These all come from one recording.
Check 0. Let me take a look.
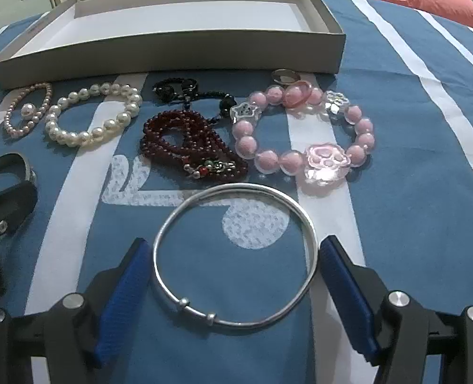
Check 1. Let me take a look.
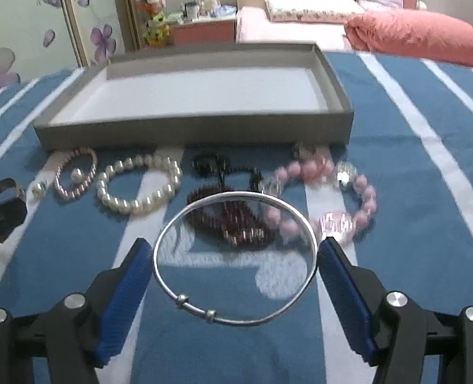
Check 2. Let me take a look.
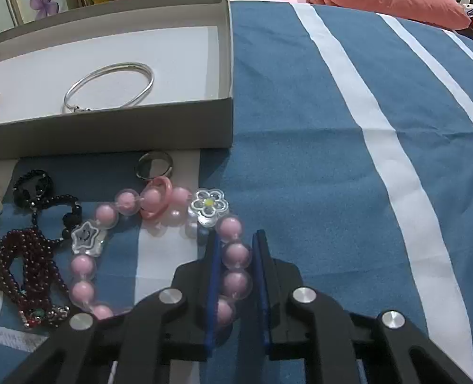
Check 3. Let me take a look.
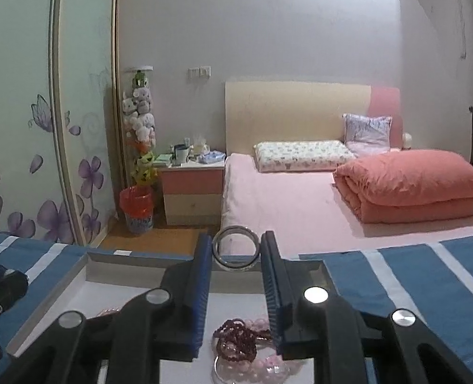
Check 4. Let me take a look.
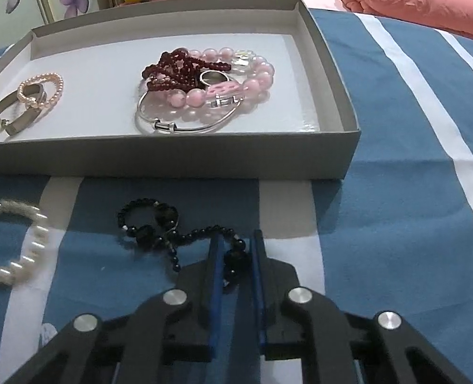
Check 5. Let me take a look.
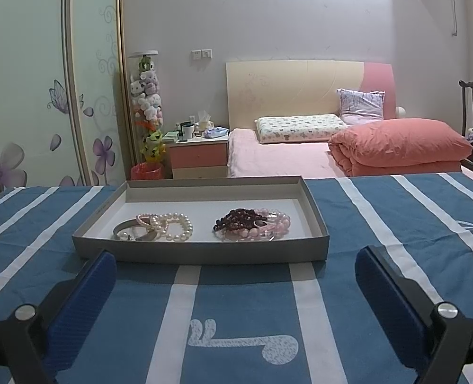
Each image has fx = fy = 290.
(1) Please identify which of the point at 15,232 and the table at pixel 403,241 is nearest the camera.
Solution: the table at pixel 403,241
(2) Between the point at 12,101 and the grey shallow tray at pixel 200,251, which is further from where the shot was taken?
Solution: the point at 12,101
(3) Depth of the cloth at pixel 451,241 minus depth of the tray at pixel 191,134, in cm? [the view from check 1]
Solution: around -8.3 centimeters
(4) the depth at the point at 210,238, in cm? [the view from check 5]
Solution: around 39.4 centimeters
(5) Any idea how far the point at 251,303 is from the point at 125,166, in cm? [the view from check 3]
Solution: around 218.2 centimeters
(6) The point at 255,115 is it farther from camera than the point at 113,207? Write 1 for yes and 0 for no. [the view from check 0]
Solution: 1
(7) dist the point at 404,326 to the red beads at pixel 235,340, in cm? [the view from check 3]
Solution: around 23.0 centimeters
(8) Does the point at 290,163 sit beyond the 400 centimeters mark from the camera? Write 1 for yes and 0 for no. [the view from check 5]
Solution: 0
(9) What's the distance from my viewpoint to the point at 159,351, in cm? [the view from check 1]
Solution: around 14.0 centimeters
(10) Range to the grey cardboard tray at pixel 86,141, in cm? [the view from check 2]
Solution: around 15.0 centimeters
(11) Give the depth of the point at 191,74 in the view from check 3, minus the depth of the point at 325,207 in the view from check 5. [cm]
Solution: 165.3 centimeters
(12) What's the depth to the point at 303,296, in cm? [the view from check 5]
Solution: around 28.2 centimeters
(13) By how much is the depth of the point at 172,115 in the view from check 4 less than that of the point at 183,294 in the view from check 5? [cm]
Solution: 11.6 centimeters
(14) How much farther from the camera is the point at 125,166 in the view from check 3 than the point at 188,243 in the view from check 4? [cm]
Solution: 214.1 centimeters
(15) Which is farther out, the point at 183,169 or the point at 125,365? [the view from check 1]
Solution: the point at 183,169
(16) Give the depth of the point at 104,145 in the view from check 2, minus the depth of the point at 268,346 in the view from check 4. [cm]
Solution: 8.5 centimeters
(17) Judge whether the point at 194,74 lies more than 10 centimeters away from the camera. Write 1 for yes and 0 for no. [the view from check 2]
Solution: 1
